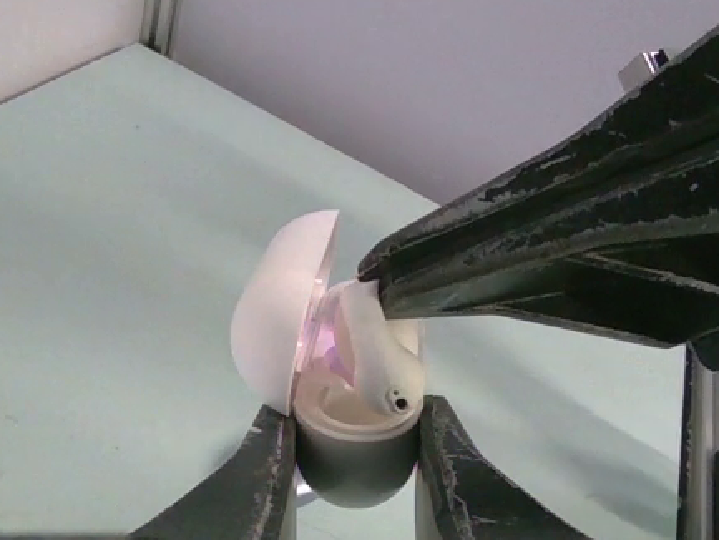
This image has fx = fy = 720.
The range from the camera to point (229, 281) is 606mm.
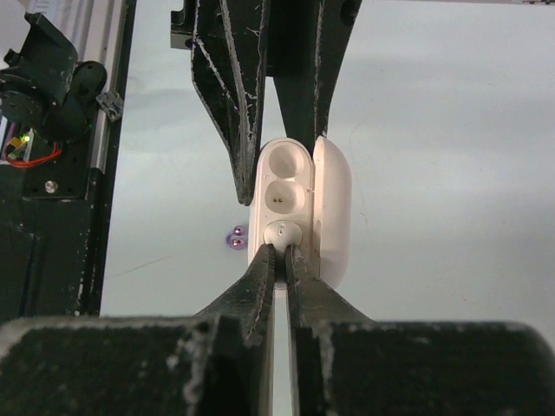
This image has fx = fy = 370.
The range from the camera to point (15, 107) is 371mm.
